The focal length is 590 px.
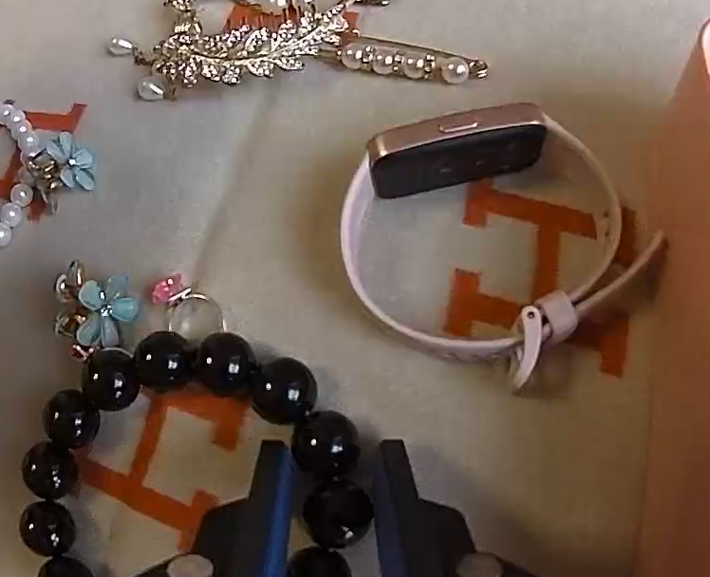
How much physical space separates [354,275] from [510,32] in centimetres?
9.7

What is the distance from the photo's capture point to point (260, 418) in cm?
13.6

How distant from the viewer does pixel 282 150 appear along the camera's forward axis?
0.159 metres

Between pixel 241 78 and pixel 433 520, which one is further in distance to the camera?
pixel 241 78

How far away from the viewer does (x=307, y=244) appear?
5.84 inches

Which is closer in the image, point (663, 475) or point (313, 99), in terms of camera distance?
point (663, 475)

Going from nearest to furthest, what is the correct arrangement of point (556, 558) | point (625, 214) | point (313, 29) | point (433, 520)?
1. point (433, 520)
2. point (556, 558)
3. point (625, 214)
4. point (313, 29)

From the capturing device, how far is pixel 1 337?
0.154 metres

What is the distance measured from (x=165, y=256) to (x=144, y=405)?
41 millimetres

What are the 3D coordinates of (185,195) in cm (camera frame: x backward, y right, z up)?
(-15.8, -4.8, 2.6)

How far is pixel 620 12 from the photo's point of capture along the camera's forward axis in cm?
16.0

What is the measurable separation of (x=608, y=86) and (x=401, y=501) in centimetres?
12.9

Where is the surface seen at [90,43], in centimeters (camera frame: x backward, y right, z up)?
(-18.7, -9.8, 9.3)

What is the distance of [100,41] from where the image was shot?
0.187 m

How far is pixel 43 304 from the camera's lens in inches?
6.09

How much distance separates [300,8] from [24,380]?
14.3 centimetres

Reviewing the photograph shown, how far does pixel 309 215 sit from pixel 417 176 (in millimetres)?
31

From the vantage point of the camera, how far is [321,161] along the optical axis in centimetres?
15.6

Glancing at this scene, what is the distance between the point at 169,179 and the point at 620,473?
0.470 ft

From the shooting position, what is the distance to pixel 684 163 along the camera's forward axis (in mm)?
115

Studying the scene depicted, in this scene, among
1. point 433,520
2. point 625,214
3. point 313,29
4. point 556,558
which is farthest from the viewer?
point 313,29

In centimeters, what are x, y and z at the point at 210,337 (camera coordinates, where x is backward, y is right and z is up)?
(-13.2, -3.4, -1.1)

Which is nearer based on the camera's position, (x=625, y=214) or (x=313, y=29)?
(x=625, y=214)
